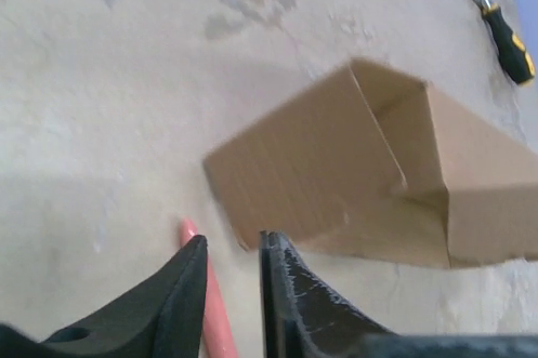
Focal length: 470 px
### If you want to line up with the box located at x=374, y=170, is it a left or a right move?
Right.

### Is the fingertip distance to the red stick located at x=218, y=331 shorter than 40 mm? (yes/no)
No.

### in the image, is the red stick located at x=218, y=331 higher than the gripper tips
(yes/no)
No.

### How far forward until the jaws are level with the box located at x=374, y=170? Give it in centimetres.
~2.7 cm.

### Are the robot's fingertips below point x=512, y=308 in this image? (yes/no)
No.

